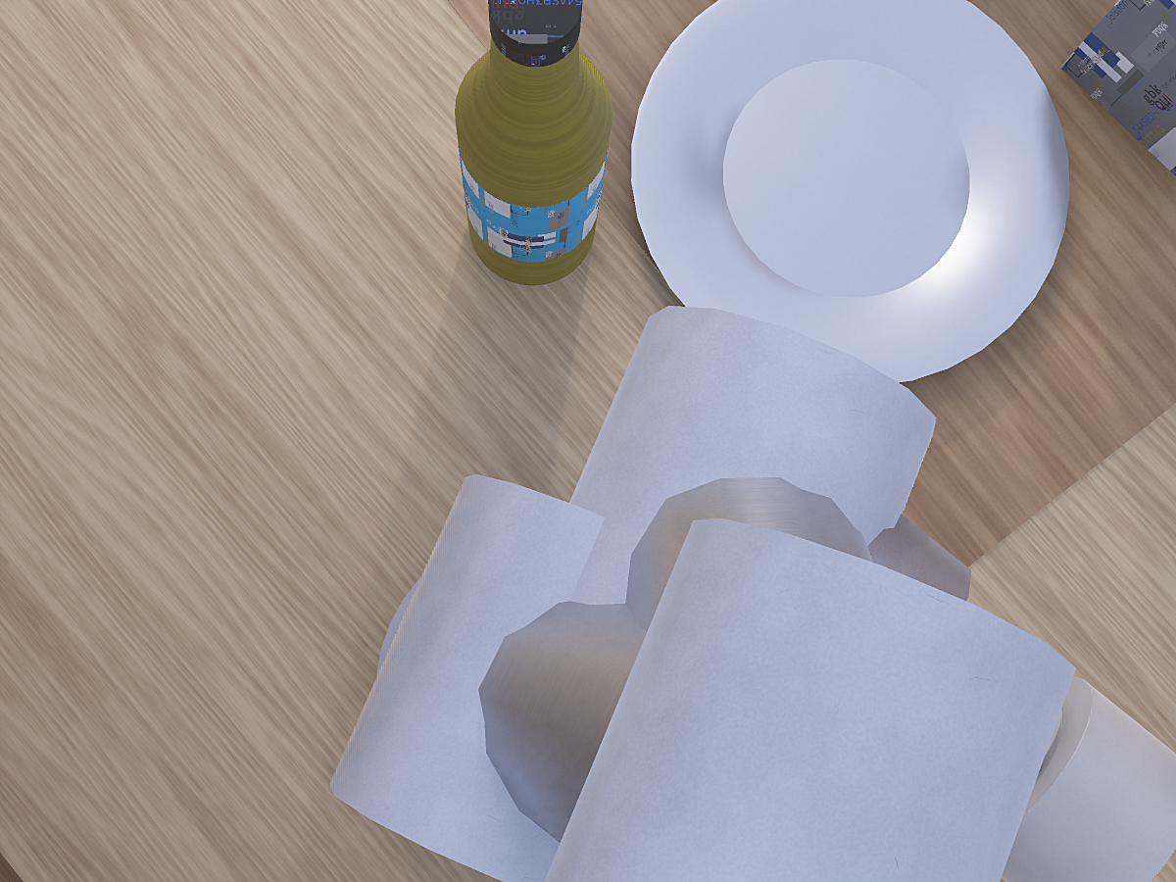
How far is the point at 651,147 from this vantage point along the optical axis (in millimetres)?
682

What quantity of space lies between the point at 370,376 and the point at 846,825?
402 millimetres

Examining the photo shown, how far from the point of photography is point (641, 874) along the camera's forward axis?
13.04 inches

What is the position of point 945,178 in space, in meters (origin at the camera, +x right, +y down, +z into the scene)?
(0.171, -0.126, 0.696)

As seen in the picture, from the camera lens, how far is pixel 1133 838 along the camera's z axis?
45.7 cm

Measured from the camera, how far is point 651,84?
27.01 inches

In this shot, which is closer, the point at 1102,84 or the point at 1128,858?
the point at 1128,858

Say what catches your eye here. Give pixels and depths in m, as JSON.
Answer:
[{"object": "plate", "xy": [854, 174], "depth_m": 0.694}]

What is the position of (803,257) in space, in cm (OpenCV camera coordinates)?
(10.2, -8.7, 68.6)

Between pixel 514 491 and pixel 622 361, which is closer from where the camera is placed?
pixel 514 491

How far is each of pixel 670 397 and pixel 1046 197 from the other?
0.317 m

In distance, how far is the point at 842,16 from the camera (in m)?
0.700

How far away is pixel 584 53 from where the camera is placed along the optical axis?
0.702 metres

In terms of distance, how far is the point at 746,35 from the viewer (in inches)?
27.37

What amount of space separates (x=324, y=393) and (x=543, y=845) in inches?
11.52

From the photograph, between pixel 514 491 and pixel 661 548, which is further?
pixel 514 491

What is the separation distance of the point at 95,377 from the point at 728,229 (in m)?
0.302

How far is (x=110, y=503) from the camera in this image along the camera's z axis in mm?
659
